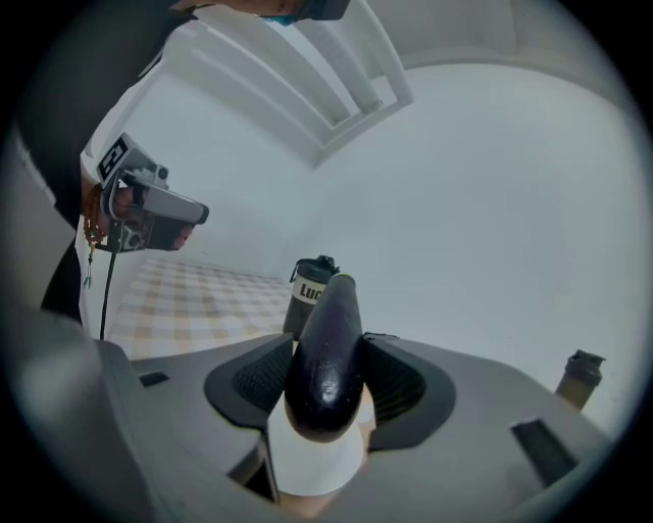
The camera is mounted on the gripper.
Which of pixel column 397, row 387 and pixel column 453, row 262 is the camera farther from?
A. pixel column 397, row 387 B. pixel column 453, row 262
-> B. pixel column 453, row 262
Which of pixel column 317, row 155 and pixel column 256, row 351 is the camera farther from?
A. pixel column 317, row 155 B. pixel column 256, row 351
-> A. pixel column 317, row 155
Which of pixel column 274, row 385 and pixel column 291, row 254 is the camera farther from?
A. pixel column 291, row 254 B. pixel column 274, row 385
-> A. pixel column 291, row 254
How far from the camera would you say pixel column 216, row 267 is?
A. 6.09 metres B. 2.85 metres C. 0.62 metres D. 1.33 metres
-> C. 0.62 metres
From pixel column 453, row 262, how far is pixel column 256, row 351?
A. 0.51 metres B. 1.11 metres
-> A. 0.51 metres
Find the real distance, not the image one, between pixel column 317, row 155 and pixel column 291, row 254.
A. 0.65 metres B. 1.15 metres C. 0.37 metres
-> A. 0.65 metres
